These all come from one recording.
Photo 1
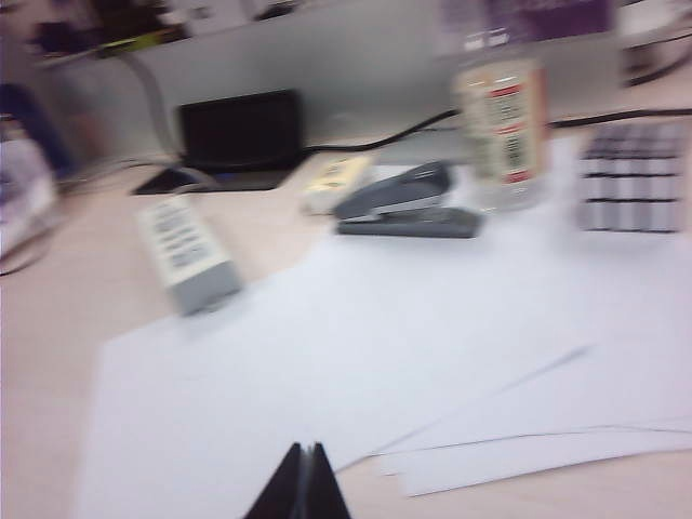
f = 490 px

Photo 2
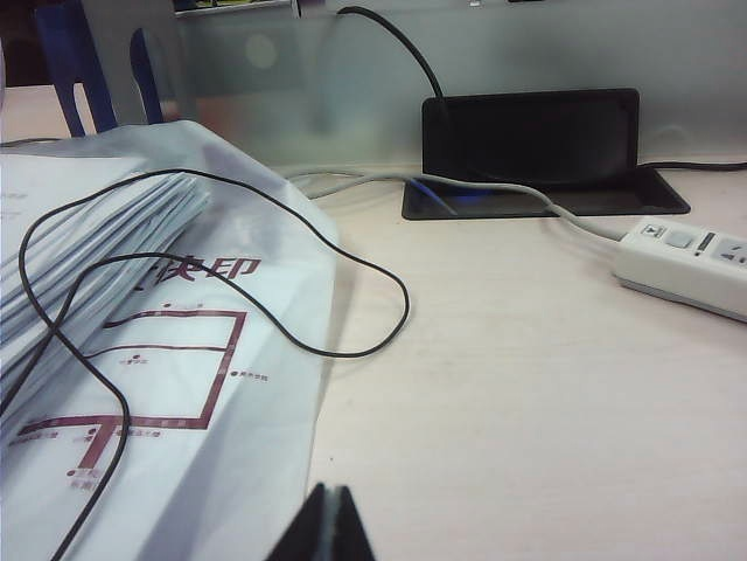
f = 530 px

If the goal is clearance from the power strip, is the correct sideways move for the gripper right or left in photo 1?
right
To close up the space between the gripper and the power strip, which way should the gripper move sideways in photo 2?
right
